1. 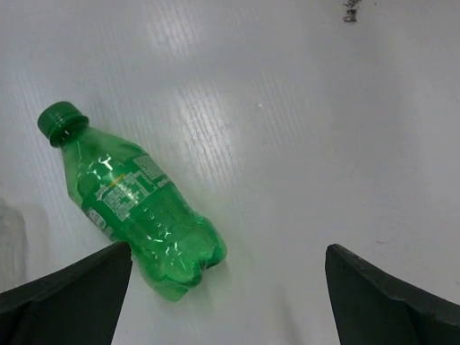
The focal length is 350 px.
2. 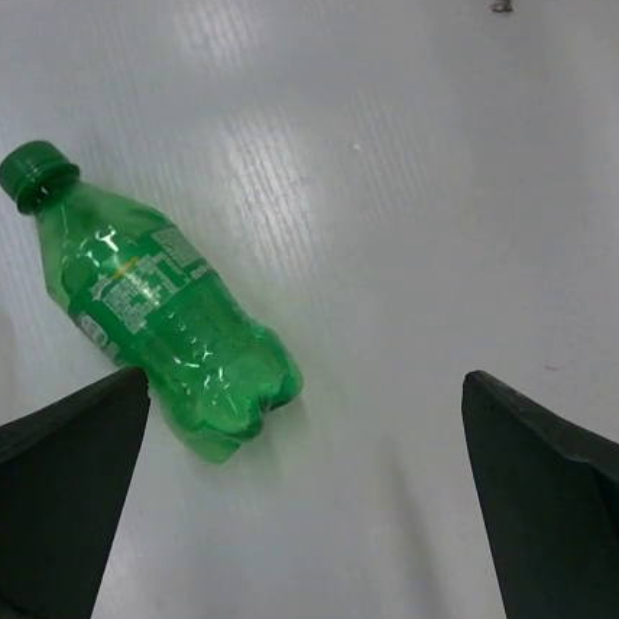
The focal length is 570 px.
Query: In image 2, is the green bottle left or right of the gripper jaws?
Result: Left
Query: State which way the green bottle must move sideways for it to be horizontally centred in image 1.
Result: Right
